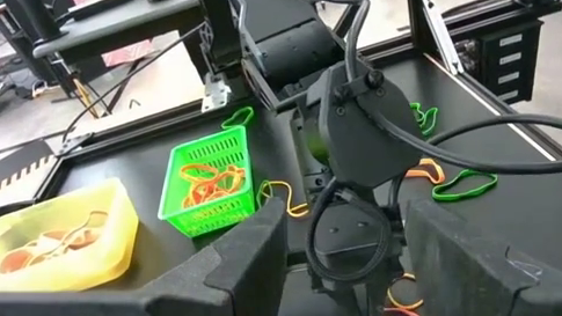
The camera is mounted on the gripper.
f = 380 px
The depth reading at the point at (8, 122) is 3.754 m.
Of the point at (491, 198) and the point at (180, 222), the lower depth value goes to the point at (491, 198).
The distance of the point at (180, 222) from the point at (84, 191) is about 0.164 m.
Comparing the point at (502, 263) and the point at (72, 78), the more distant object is the point at (72, 78).
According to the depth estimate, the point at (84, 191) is 0.535 m from the camera.
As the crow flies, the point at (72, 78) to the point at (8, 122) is 3.283 m.
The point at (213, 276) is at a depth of 0.064 m.
